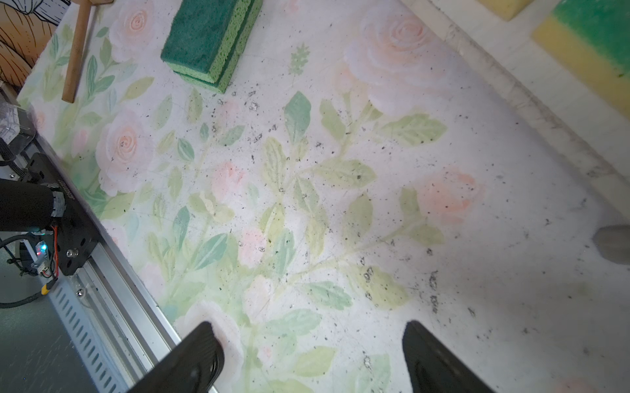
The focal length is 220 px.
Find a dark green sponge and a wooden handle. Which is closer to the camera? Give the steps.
Dark green sponge: pixel (206, 25), depth ≈ 23.2 cm
Wooden handle: pixel (73, 74), depth ≈ 34.5 cm
Comparison: 23.2 < 34.5
Closer to the camera: dark green sponge
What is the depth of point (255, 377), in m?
0.22
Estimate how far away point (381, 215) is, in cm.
20.1
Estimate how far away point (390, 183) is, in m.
0.20
